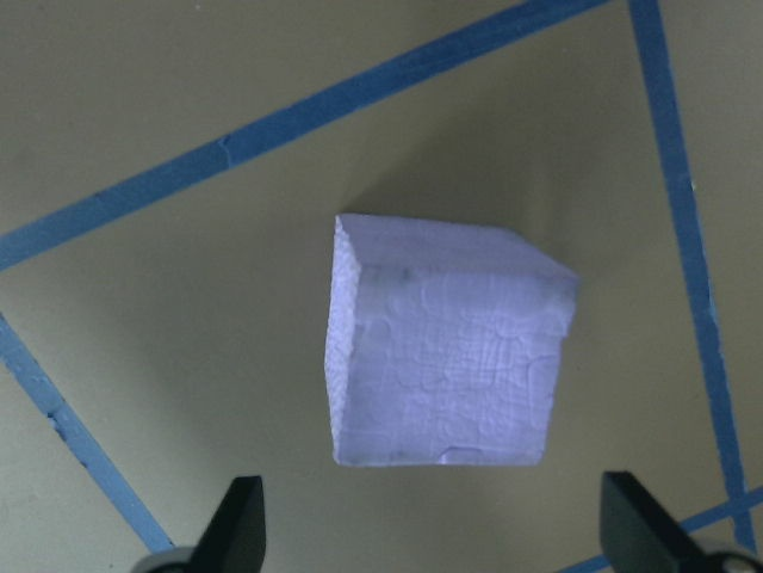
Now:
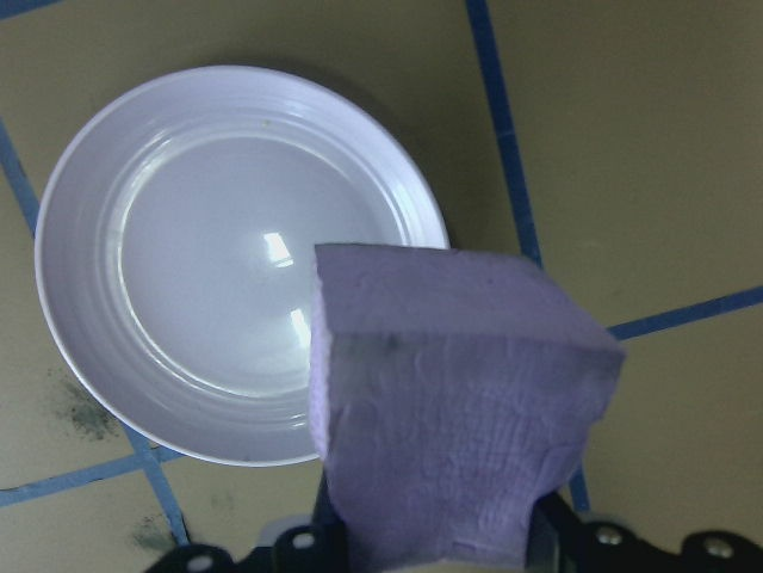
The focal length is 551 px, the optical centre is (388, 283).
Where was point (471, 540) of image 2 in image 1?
moved
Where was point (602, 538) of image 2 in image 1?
on the gripper
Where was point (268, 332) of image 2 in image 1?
out of view
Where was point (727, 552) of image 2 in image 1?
on the gripper
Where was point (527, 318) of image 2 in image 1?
moved
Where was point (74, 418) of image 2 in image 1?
out of view
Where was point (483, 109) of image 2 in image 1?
out of view
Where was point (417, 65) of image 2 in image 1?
out of view
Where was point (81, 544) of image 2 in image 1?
out of view
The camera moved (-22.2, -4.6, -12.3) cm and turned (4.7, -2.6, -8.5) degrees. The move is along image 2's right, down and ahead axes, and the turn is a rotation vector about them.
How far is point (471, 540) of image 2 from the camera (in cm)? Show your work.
Match in image 1: it moved, so can't triangulate
Depth by eye ≈ 12.1 cm
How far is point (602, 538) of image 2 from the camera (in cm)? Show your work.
Match in image 1: it moves with the camera, so can't triangulate
Depth by eye ≈ 11.0 cm
